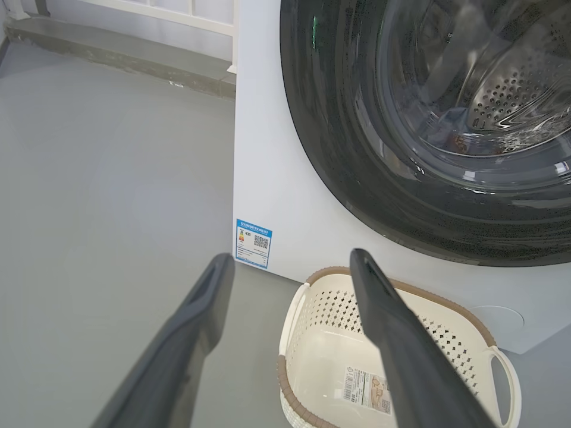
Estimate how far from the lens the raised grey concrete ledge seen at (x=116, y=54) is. 42.6 in.
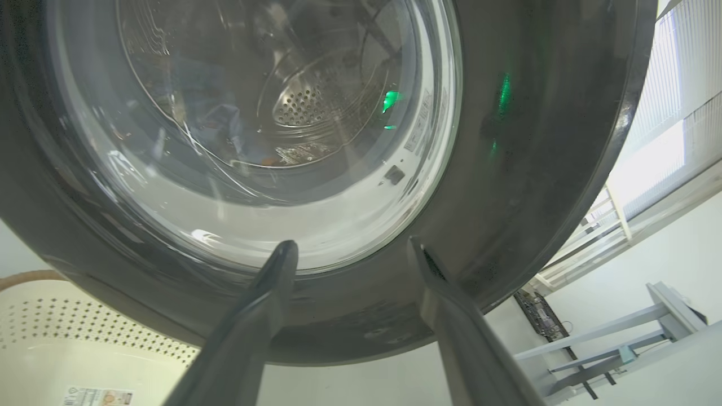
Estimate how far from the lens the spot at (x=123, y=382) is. 14.7 in.
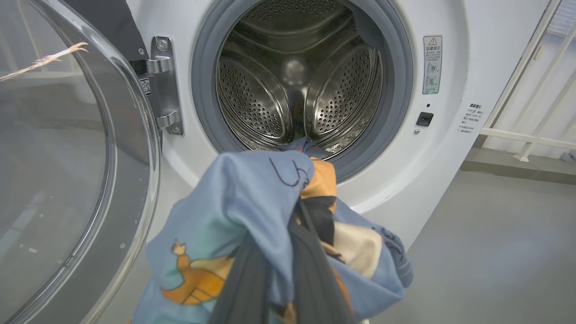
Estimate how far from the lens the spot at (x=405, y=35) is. 10.8 in.
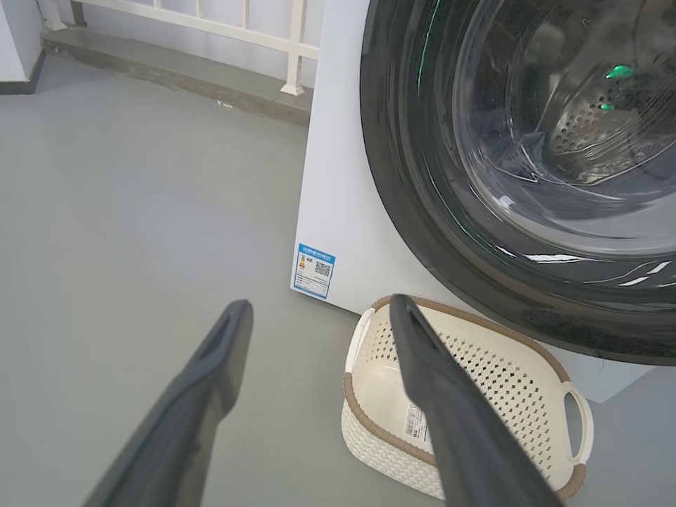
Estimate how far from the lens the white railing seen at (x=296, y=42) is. 40.6 in.
